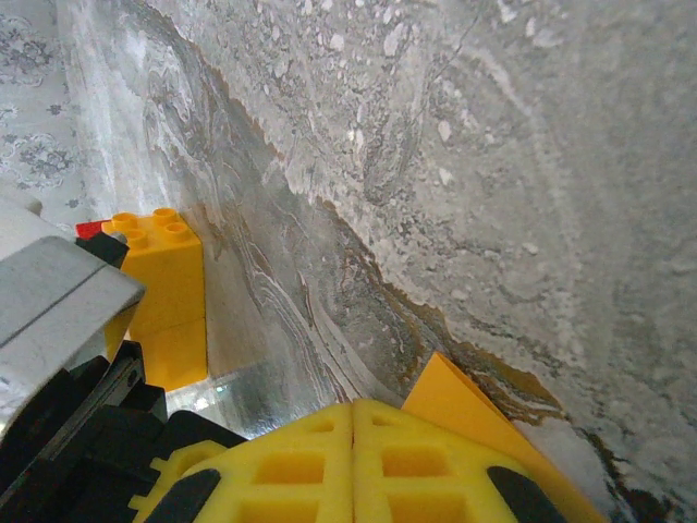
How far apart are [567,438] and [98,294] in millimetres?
88

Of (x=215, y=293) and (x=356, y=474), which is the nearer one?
(x=356, y=474)

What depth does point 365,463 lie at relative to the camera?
6.5 centimetres

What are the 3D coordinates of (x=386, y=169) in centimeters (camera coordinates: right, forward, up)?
(0.7, 7.7, 1.7)

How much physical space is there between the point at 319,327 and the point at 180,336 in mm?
105

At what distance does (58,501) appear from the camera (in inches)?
4.21

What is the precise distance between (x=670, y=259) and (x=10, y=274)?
10.3cm

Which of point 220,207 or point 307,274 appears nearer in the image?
point 307,274

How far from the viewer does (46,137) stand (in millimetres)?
471

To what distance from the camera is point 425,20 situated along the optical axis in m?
0.063

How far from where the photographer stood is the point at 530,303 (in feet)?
0.194

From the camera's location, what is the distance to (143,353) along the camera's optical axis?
18.2 centimetres

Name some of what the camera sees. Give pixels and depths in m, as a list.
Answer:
- yellow brick [163, 289]: 0.172 m
- sheet [463, 405]: 0.071 m

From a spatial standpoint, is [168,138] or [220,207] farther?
[168,138]

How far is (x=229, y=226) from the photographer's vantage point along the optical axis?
14.5 cm

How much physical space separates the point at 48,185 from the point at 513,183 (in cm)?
58.7

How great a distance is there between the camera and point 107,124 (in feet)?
0.974

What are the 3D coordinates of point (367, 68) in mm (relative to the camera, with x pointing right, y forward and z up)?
(3, 75, 35)
